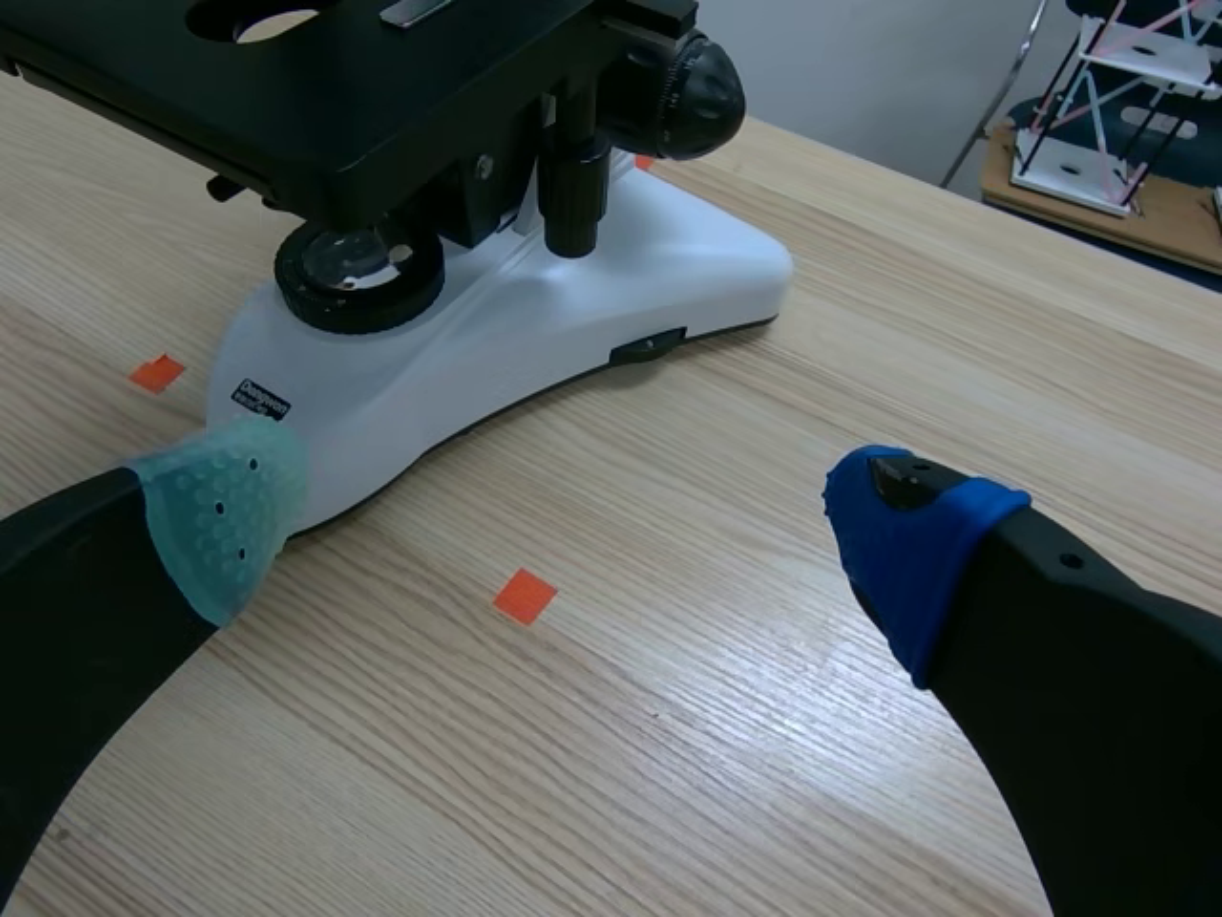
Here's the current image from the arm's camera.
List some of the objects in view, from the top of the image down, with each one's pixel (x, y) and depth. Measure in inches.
- orange tape square: [161, 373], 14.0 in
- orange tape square: [526, 597], 12.1 in

